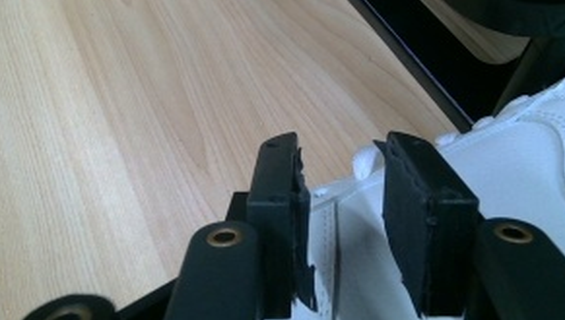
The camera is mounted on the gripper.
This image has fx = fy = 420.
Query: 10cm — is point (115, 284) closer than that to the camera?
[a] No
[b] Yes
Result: a
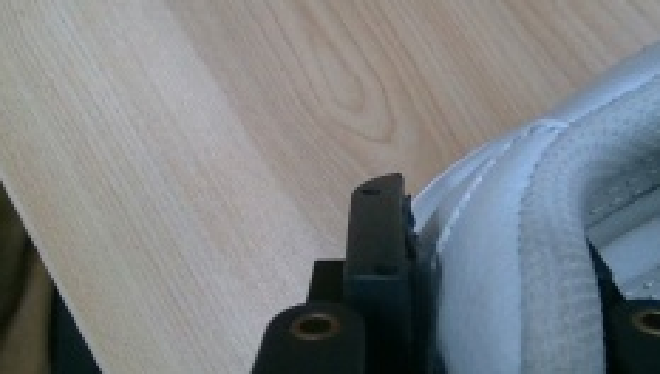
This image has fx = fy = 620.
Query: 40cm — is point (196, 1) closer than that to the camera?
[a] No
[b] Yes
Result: b
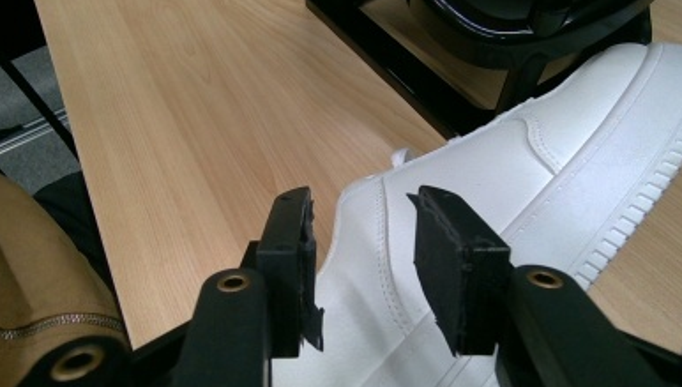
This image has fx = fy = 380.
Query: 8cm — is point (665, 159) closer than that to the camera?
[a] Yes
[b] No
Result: b
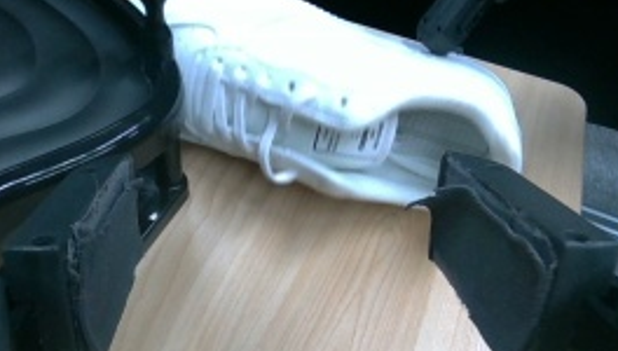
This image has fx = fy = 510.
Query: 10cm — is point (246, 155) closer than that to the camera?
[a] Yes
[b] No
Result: b
